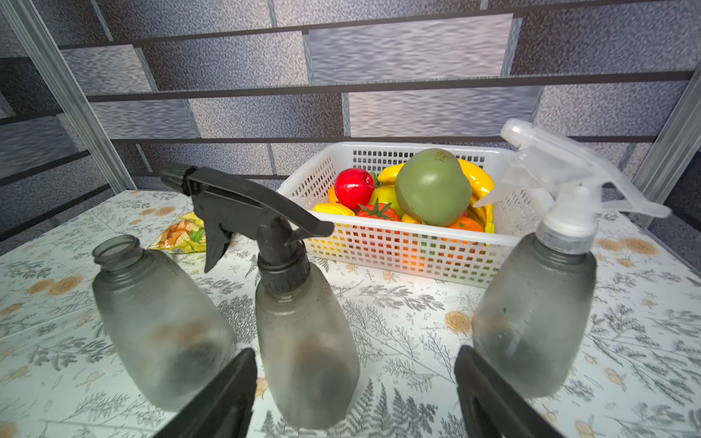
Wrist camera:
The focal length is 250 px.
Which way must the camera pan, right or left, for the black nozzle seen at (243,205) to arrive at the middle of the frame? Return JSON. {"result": "left"}
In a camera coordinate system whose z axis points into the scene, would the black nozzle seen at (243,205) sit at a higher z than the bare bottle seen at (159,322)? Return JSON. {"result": "no"}
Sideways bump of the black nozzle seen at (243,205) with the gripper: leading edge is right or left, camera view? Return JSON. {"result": "left"}
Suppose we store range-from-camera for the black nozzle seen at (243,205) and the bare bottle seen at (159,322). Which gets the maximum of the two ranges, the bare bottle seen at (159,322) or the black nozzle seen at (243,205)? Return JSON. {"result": "the bare bottle"}
